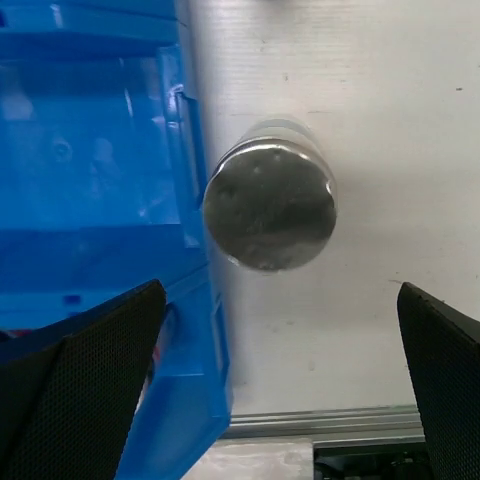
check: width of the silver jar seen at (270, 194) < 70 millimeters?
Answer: Yes
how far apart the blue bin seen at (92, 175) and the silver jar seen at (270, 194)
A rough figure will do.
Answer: 208 millimeters
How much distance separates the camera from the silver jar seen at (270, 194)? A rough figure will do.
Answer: 153 millimeters
